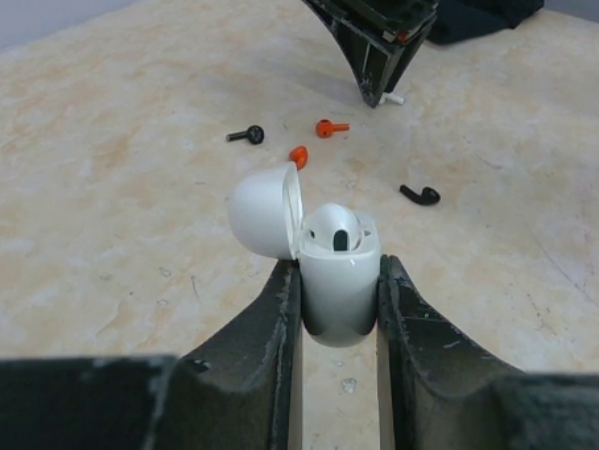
(1) What depth would a depth sensor at the camera report for point (x=186, y=197)?
Solution: 40.6 centimeters
(2) How far is point (x=356, y=351) from me, looking through this camera?
Solution: 30.5 centimeters
(3) Camera-wise, point (x=507, y=325) or point (x=12, y=170), which is closer?
Solution: point (x=507, y=325)
